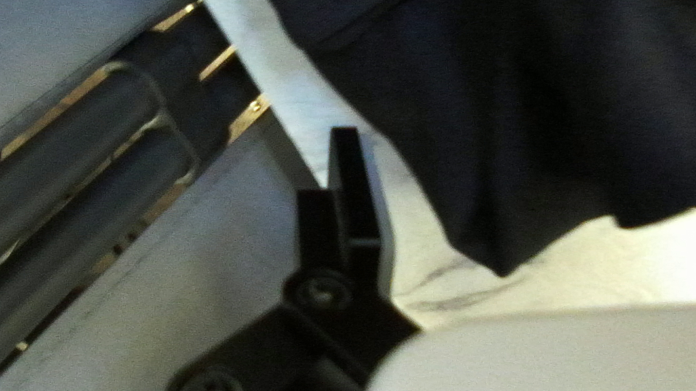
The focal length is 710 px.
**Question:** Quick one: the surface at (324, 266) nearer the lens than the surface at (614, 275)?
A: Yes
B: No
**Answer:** A: Yes

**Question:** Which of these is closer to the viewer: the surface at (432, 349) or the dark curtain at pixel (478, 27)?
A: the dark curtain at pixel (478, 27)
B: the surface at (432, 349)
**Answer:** B: the surface at (432, 349)

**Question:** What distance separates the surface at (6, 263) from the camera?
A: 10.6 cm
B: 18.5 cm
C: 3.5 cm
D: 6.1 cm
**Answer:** B: 18.5 cm

